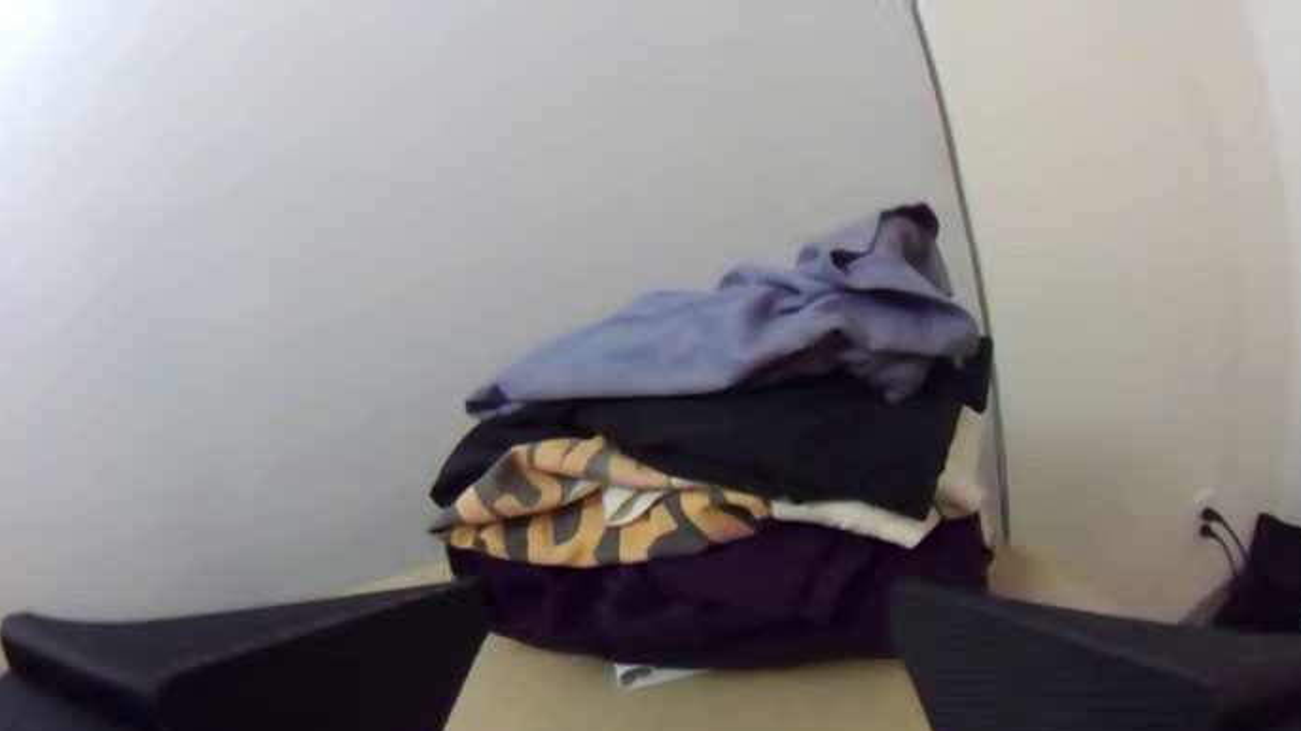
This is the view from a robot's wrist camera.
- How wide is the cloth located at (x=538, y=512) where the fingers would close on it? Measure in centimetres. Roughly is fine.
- 7 cm.
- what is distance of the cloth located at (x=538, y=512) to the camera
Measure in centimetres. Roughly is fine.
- 35 cm.
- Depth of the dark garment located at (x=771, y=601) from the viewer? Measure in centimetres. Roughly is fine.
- 29 cm.
